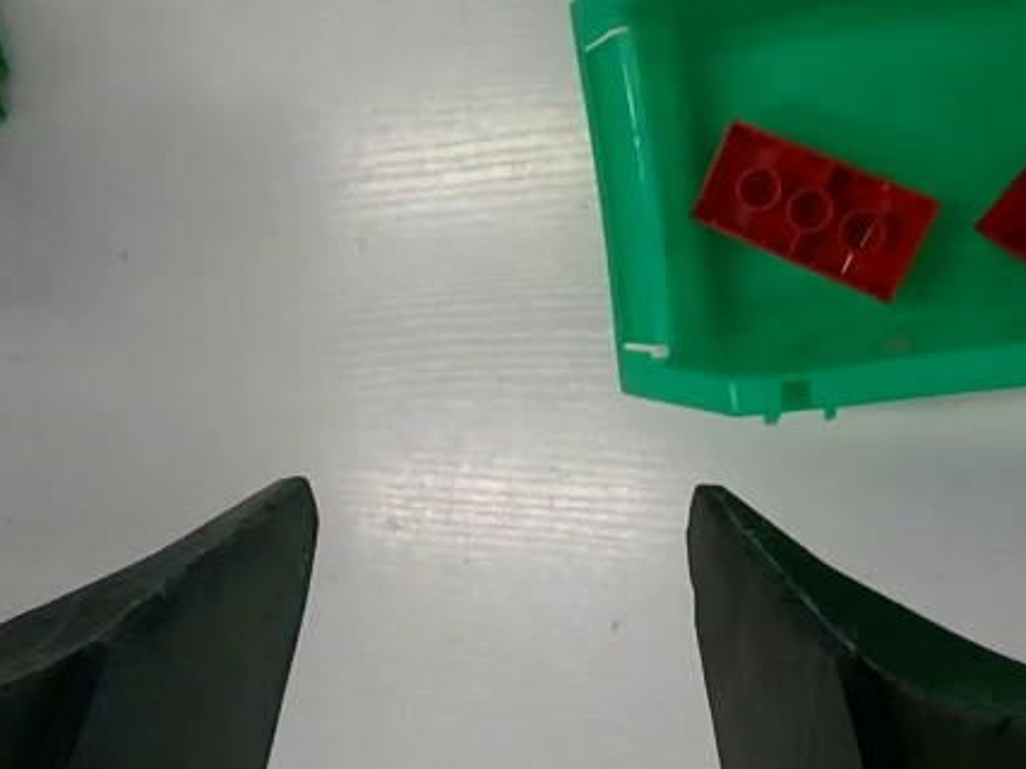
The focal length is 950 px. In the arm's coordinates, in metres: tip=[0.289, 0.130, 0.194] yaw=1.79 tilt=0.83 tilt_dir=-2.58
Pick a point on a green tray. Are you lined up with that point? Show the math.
Green tray: at (931, 13)
Going straight down, the gripper lands at: (669, 407)
Offset right in the picture ~ 0.065 m
Offset up in the picture ~ 0.112 m
Picture right, in the arm's axes = (cos(yaw), sin(yaw)) = (cos(1.79), sin(1.79)) = (-0.217, 0.976)
Picture up, in the arm's axes = (-sin(yaw), cos(yaw)) = (-0.976, -0.217)
Move = offset right * picture right + offset up * picture up = 0.065 * (-0.217, 0.976) + 0.112 * (-0.976, -0.217) = (-0.123, 0.039) m
Goal = tip + move = (0.289, 0.130) + (-0.123, 0.039) = (0.166, 0.169) m
Length of the move = sqrt((-0.123)**2 + 0.039**2) = 0.129 m
Lined up (within 0.02 m)? 0.129 >= 0.02, so no
